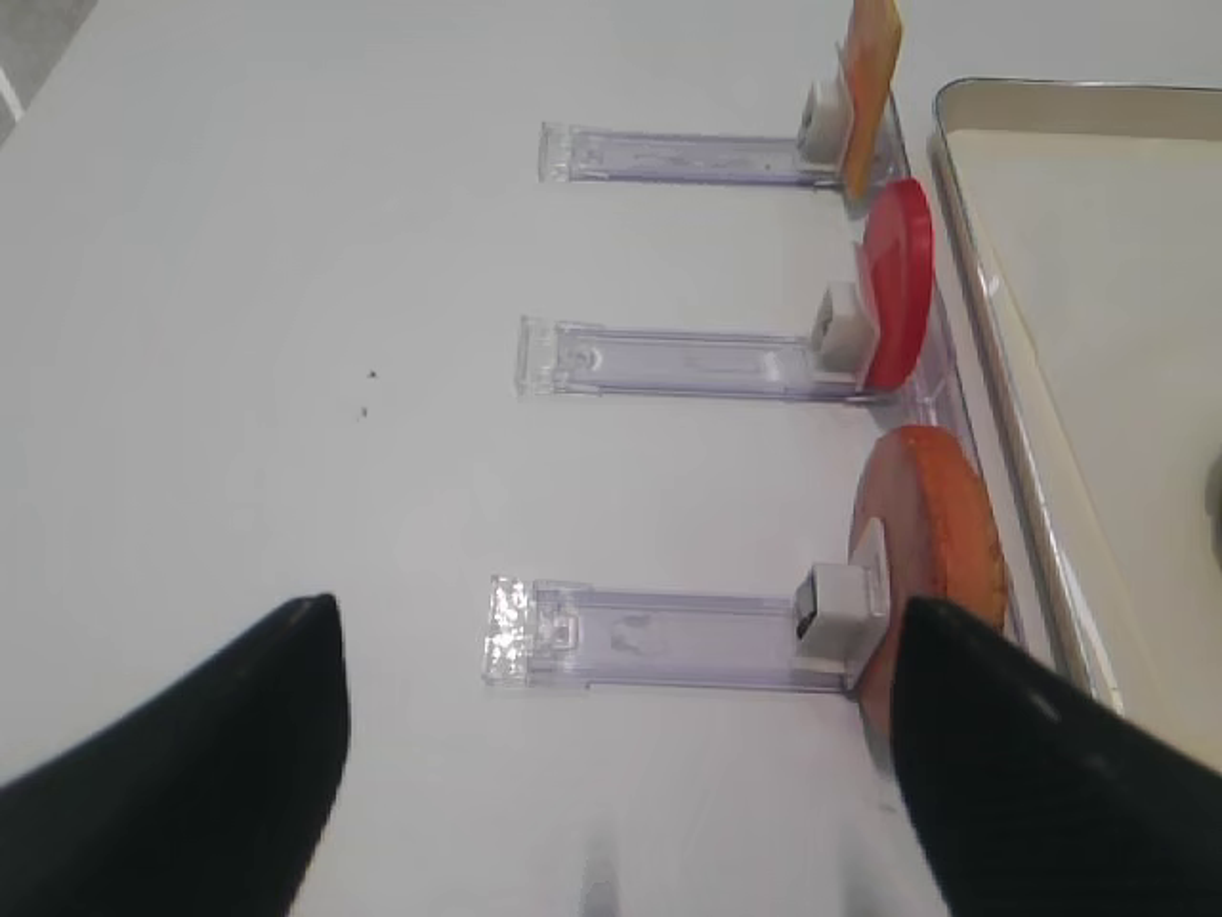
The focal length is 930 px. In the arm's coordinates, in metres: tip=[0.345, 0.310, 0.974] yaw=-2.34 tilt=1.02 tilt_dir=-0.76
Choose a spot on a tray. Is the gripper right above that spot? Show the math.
Tray: pixel (1079, 190)
Spot straight below the gripper: (621, 911)
Error right in the picture ≈ 0.235 m
Error up in the picture ≈ 0.322 m
Picture right, in the arm's axes = (cos(yaw), sin(yaw)) = (cos(-2.34), sin(-2.34)) = (-0.696, -0.718)
Picture up, in the arm's axes = (-sin(yaw), cos(yaw)) = (0.718, -0.696)
Move = error right * picture right + error up * picture up = 0.235 * (-0.696, -0.718) + 0.322 * (0.718, -0.696) = (0.068, -0.393) m
Target = tip + move = (0.345, 0.310) + (0.068, -0.393) = (0.413, -0.083) m
Distance to move = sqrt(0.068^2 + (-0.393)^2) = 0.399 m
Lined up (within 0.02 m)? 0.399 >= 0.02, so no
